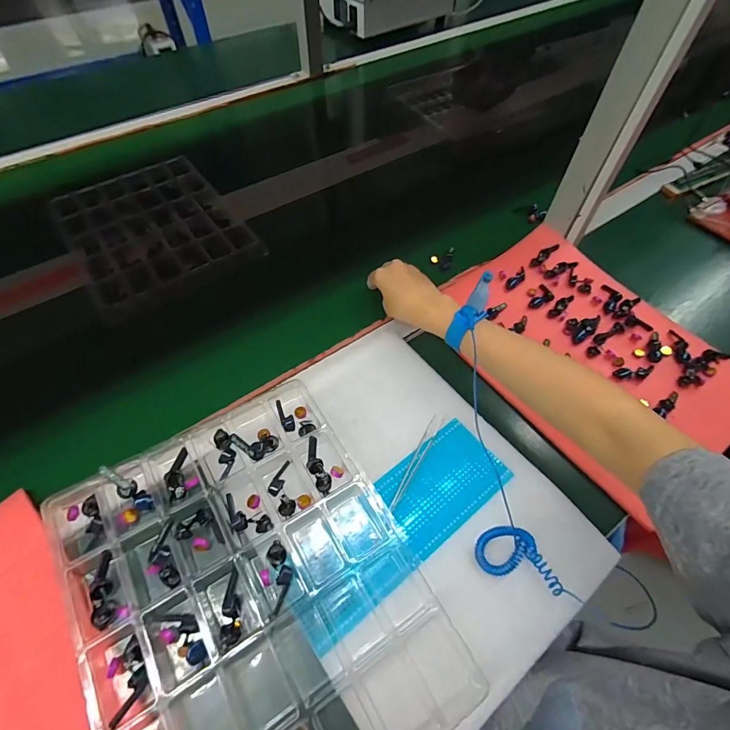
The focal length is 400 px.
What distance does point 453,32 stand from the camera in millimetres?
1142

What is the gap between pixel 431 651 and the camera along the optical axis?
29.3 centimetres

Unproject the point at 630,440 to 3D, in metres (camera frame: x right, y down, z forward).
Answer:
(0.211, 0.060, 0.313)

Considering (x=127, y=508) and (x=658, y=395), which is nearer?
(x=127, y=508)

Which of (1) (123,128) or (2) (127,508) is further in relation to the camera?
(1) (123,128)

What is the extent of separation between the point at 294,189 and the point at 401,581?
2.026 ft

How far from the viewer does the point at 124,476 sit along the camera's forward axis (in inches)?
13.18

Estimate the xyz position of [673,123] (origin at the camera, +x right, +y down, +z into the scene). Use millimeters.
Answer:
(666, -522, 854)

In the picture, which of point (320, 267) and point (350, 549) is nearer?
point (350, 549)

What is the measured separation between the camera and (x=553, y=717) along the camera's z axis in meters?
0.30

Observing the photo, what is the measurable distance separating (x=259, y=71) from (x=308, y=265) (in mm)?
2018

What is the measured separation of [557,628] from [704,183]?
741 mm

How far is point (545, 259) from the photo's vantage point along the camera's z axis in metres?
0.57

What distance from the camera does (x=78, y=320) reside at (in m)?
0.75

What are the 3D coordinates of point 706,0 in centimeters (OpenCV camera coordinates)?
(31.3, -33.3, 36.2)

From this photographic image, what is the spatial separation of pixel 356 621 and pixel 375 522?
7.5 cm

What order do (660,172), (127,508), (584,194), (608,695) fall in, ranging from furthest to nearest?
(660,172), (584,194), (127,508), (608,695)

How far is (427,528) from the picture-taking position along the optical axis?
381 millimetres

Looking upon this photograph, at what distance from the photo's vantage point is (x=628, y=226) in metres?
0.63

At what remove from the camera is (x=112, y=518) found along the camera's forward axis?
1.063ft

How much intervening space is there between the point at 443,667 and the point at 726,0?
1.92m

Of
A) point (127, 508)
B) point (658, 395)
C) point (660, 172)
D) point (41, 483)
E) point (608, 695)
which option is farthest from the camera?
point (41, 483)

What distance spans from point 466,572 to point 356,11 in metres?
1.26
